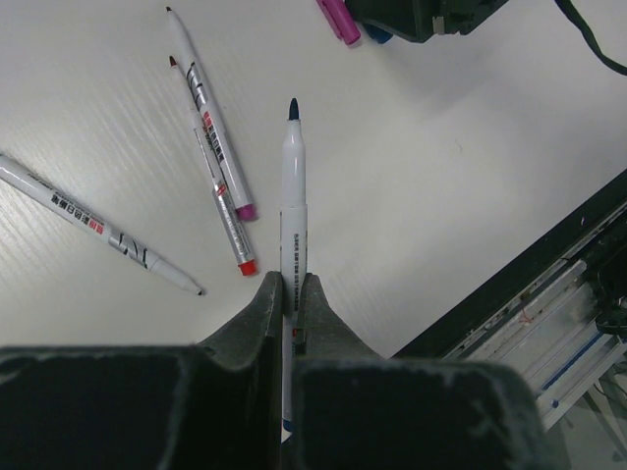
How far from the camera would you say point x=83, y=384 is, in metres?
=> It's 0.032 metres away.
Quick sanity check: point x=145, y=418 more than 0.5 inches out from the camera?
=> yes
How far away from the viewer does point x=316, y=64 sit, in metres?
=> 0.252 metres.
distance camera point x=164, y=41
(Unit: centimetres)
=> 22.4 centimetres, roughly.
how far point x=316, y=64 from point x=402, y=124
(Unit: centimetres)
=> Straight line: 7.1 centimetres.
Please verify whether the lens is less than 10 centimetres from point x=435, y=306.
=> no
